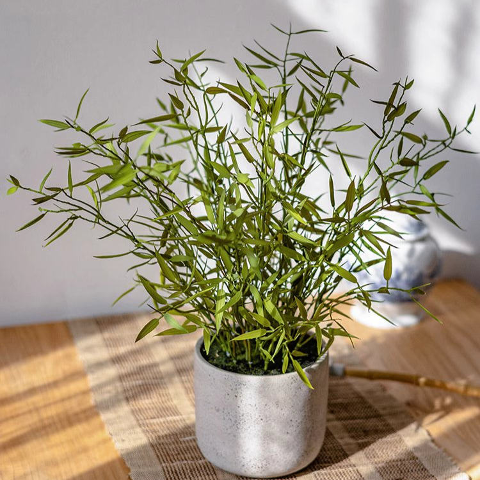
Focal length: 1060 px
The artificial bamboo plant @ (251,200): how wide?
366 millimetres
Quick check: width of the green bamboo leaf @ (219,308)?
8 millimetres
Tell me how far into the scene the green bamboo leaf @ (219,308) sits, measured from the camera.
879 millimetres
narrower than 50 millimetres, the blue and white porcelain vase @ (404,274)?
No
